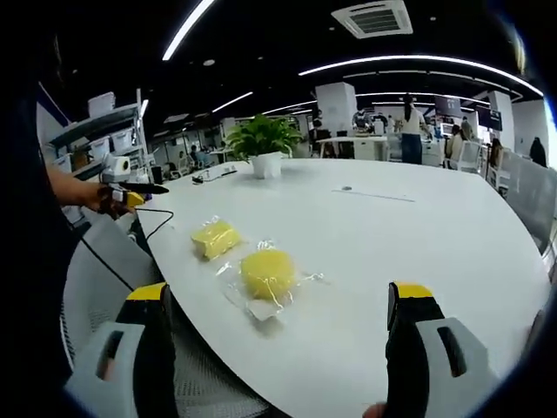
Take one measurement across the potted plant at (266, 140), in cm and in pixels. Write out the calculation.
True size ~ 26.4 cm
Opposite edges: (250, 158), (286, 119)
Size in pixels = sqrt((286 - 250)**2 + (158 - 119)**2) = 53 px
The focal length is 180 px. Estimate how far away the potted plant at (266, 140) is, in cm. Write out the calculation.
Depth = focal length * true size / size in pixels = 180 * 26.4 / 53 = 89.7 cm
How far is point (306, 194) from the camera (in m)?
0.624
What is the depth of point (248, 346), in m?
0.168
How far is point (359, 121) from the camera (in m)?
3.543
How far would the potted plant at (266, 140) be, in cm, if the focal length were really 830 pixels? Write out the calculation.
Depth = focal length * true size / size in pixels = 830 * 26.4 / 53 = 413.4 cm
